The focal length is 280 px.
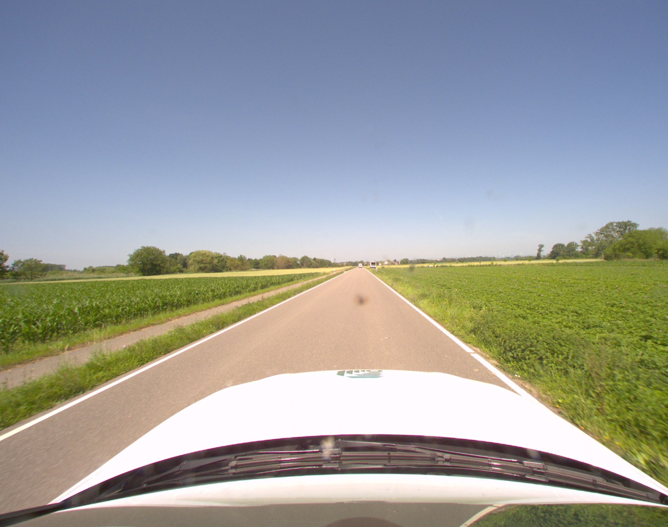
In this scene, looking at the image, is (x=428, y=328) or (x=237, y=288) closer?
(x=428, y=328)

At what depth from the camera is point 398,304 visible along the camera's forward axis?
415 inches

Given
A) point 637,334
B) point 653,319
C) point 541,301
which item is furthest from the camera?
point 541,301

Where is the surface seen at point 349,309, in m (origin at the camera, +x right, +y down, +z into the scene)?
(0.55, 1.54, 9.56)

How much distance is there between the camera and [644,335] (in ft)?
17.8

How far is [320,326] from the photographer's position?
7.14m

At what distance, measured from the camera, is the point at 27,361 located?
23.6ft

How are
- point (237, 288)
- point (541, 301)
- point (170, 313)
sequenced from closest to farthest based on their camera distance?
point (541, 301) < point (170, 313) < point (237, 288)

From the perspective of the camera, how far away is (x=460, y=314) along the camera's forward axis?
705cm

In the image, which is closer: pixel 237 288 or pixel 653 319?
pixel 653 319

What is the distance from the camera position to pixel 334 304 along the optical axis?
36.1 ft

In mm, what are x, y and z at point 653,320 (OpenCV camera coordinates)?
(8291, 1461, 6667)

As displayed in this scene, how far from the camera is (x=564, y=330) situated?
19.2 feet

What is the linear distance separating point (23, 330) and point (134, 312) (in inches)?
144

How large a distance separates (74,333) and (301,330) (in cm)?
794

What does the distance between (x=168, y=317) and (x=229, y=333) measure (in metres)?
6.61

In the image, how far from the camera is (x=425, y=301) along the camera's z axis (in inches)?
404

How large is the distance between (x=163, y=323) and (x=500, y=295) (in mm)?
14495

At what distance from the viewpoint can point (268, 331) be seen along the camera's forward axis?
7.05 meters

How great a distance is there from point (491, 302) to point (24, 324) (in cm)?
1420

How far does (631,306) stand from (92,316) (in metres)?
18.1

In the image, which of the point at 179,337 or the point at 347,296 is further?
the point at 347,296

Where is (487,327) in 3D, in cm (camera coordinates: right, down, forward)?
(305, 124, 533)
